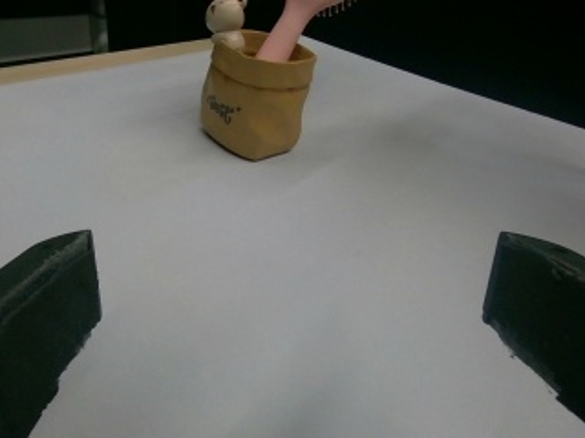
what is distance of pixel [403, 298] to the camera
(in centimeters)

22.6

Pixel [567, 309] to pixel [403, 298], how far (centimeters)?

15.8

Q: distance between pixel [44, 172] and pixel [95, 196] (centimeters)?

4.2

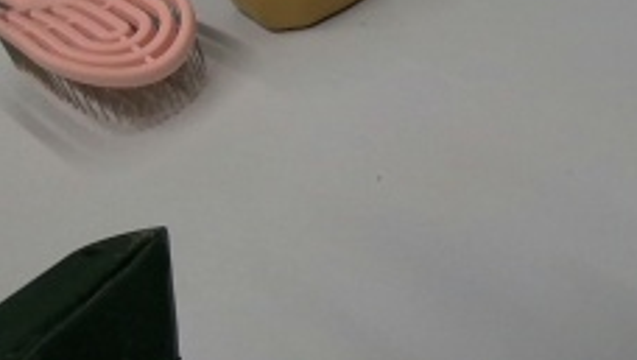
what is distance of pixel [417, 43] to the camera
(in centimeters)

28.7

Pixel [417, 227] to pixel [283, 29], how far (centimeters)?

15.7

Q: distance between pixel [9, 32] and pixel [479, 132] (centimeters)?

21.5

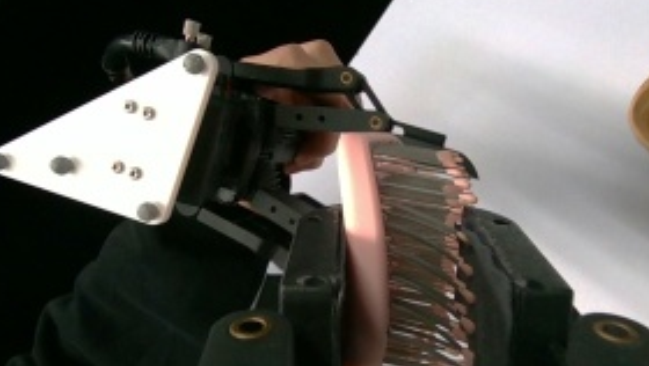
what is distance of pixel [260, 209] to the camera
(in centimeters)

22.8

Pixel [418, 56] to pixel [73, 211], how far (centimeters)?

92.9

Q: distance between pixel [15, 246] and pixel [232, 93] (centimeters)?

112.8

